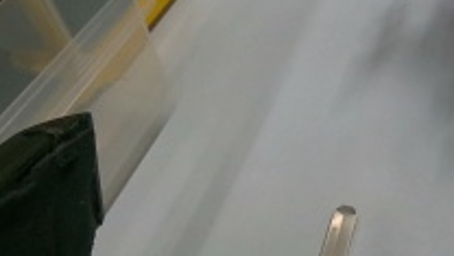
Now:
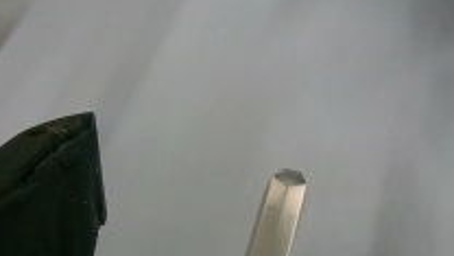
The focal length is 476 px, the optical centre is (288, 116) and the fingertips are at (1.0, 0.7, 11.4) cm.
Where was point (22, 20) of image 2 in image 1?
[172, 115]
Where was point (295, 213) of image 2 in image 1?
[350, 232]
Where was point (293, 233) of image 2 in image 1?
[348, 243]
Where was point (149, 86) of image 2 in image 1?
[253, 156]
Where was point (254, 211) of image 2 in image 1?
[323, 231]
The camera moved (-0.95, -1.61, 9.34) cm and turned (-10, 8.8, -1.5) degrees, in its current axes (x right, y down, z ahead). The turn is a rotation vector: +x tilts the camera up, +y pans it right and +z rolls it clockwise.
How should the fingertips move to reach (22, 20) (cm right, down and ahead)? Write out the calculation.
In image 1: (172, 115)
Lens distortion: small
With the camera's turn undone = (172, 115) rotated by (10, -8.8, 1.5) degrees = (89, 24)
Shift in x = 89 - 22 = 67 px
Pixels from centre = 89 - 288 = -199 px
Depth = (focal length × move right - pixels from centre × move ahead) / shift = (476 × (-0.95) - (-199) × 9.34) / 67 = (-452.2 - (-1858.66)) / 67 = 1406.46 / 67 = 21.0 cm
Right of the camera = (x - centre x) × depth / focal length = (22 - 288) × 21.0 / 476 = -11.7 cm
Down from the camera = (y - centre y) × depth / focal length = (20 - 116) × 21.0 / 476 = -4.2 cm
Offset = (right, down, depth) - fingertips = (-11.7, -4.2, 21.0) - (1.0, 0.7, 11.4) = (-12.7, -4.9, 9.6) cm
If I closed now, would that point be between the fingertips? no
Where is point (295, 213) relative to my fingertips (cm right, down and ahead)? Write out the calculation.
In image 1: (350, 232)
Lens distortion: small
With the camera's turn undone = (350, 232) rotated by (10, -8.8, 1.5) degrees = (274, 147)
Shift in y = 147 - 213 = -66 px
Pixels from centre = 147 - 116 = 31 px
Depth = (focal length × move down - pixels from centre × move ahead) / shift = (476 × (-1.61) - 31 × 9.34) / (-66) = (-766.36 - 289.54) / (-66) = -1055.9 / (-66) = 16.0 cm
Right of the camera = (x - centre x) × depth / focal length = (295 - 288) × 16.0 / 476 = 0.2 cm
Down from the camera = (y - centre y) × depth / focal length = (213 - 116) × 16.0 / 476 = 3.3 cm
Offset = (right, down, depth) - fingertips = (0.2, 3.3, 16.0) - (1.0, 0.7, 11.4) = (-0.8, 2.6, 4.6) cm
If I closed now, would that point be between the fingertips? no
